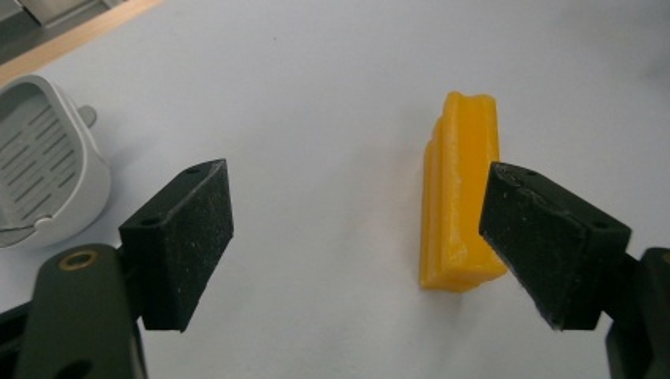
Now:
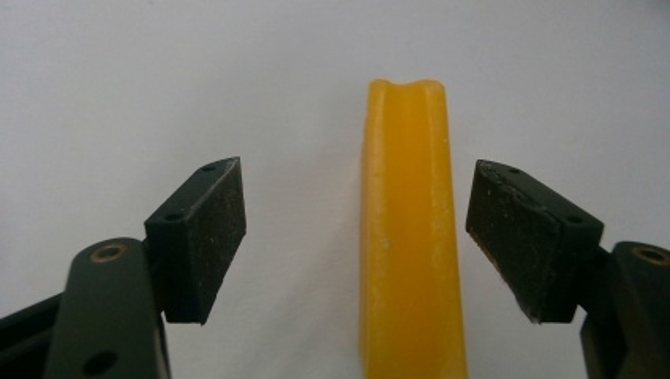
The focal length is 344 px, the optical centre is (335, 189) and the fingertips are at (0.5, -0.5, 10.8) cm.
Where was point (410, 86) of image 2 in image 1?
[474, 98]
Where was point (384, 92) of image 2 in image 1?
[457, 103]
